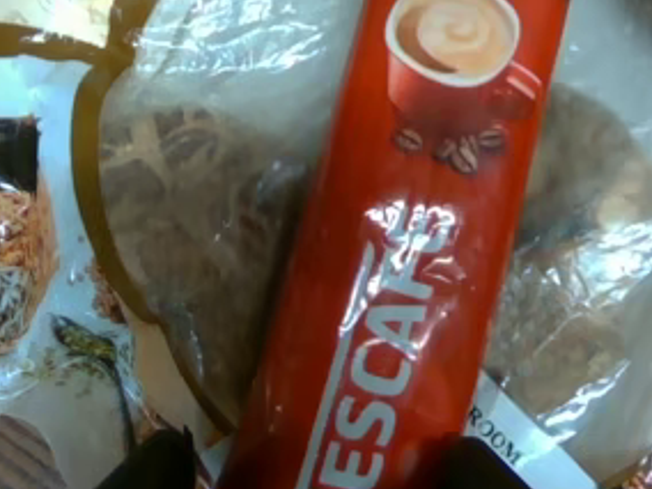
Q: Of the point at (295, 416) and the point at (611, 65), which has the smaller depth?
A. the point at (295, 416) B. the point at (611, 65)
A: A.
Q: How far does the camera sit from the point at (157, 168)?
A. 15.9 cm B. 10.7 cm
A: B.
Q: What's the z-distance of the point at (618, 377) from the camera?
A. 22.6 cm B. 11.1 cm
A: B.
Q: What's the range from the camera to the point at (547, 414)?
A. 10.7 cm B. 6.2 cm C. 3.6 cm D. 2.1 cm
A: A.
